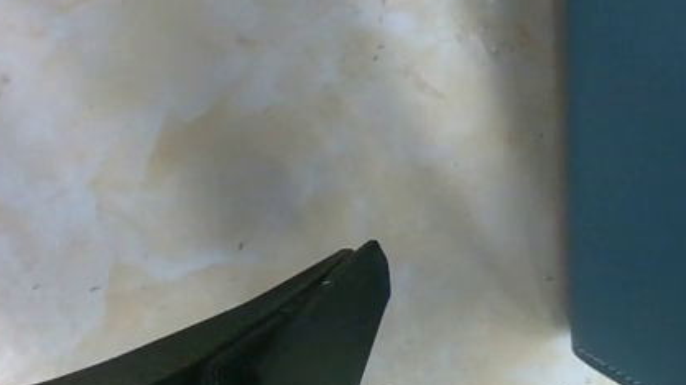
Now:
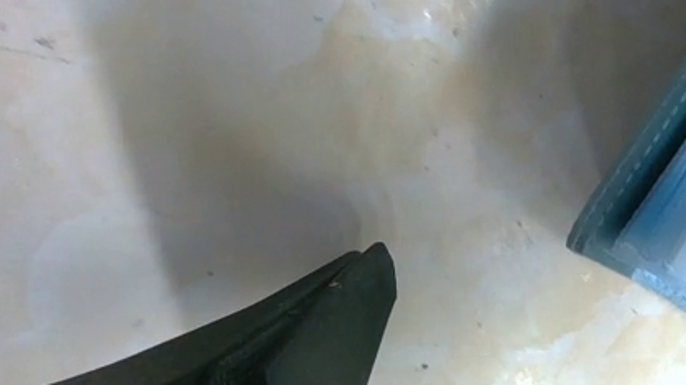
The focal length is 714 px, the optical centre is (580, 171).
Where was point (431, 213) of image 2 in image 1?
out of view
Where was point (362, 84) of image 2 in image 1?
[163, 327]
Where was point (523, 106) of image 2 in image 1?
hidden
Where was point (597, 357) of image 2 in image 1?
out of view
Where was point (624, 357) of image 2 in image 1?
out of view
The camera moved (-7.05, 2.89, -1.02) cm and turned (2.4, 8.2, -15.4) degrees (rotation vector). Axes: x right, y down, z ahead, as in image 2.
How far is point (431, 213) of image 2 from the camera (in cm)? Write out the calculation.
In image 1: out of view, so can't triangulate
Depth ≈ 15.8 cm
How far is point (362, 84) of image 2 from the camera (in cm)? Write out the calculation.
In image 1: (163, 327)
Lens distortion: small
Corrected for the turn = (163, 327) rotated by (-2.4, -8.2, 15.4) degrees = (-26, 232)
Disparity in x = -26 − 362 = -388 px
Pixels from centre = -26 − 580 = -606 px
Depth = (focal length × move right − pixels from centre × move ahead) ÷ disparity = (714 × (-7.05) − (-606) × (-1.02)) ÷ (-388) = (-5033.7 − 618.12) ÷ (-388) = -5651.82 ÷ (-388) = 14.6 cm
